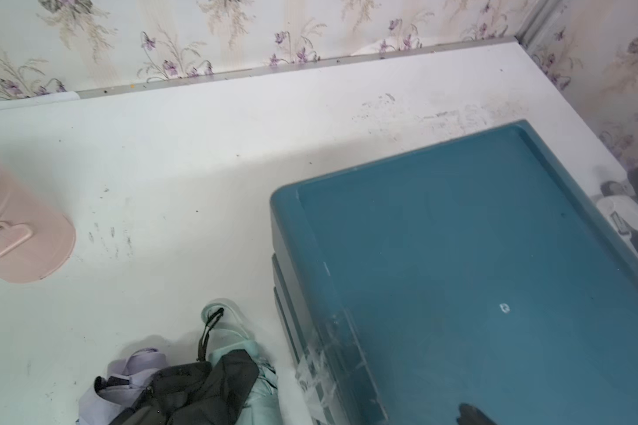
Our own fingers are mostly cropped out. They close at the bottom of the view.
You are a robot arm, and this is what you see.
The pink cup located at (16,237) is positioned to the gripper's left.
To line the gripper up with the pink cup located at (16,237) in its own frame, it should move 11.7 inches to the left and 1.2 inches down.
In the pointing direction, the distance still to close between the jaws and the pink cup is 8.3 inches.
